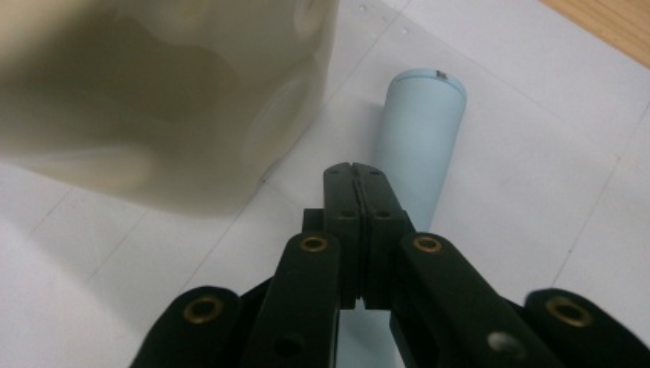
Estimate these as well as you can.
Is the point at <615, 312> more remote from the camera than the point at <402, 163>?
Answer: Yes
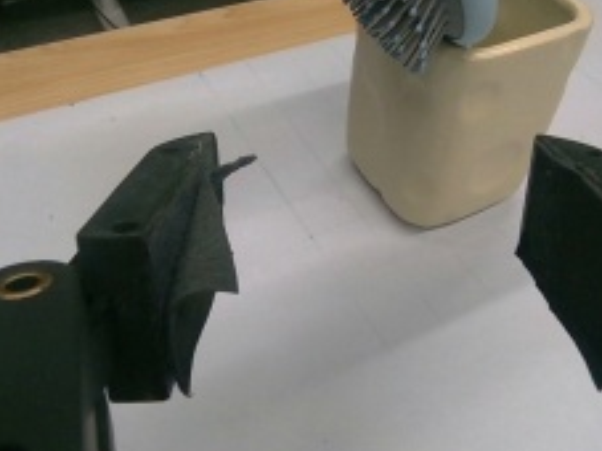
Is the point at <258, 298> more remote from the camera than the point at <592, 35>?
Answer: No
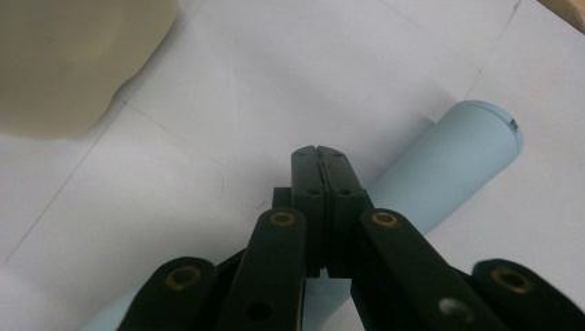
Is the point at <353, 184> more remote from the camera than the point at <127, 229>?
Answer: No
